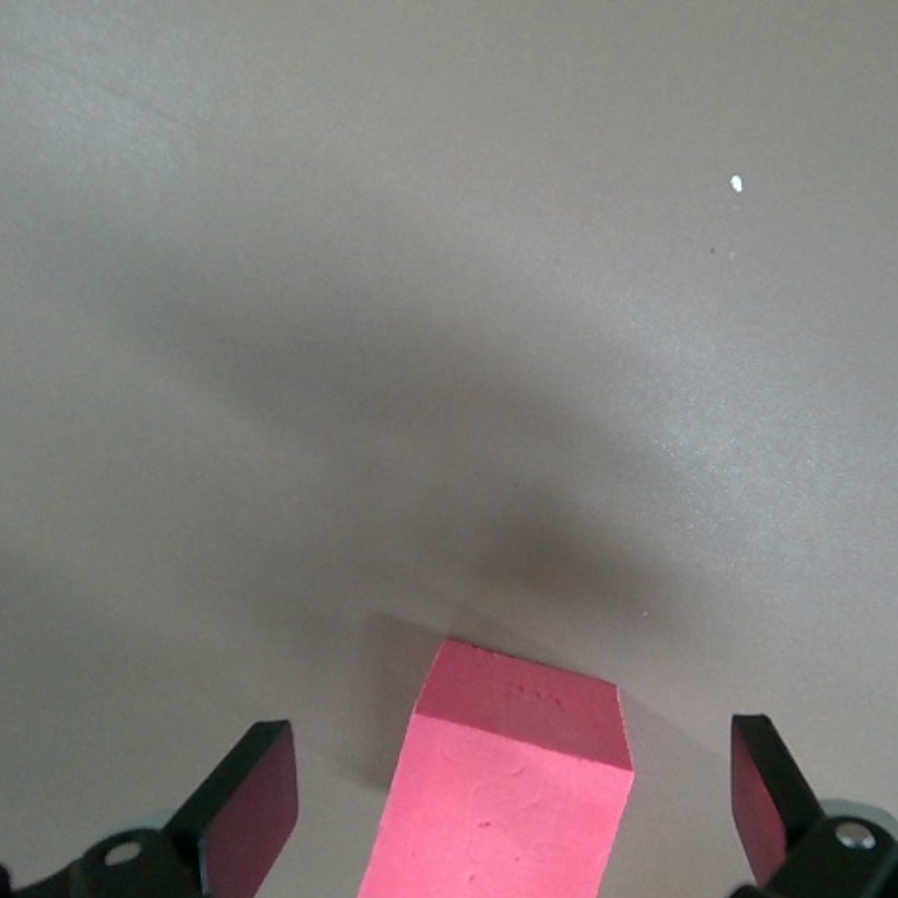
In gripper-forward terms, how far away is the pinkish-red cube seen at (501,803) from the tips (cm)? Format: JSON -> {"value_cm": 2.5}
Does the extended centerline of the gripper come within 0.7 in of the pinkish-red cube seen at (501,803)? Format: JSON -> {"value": false}
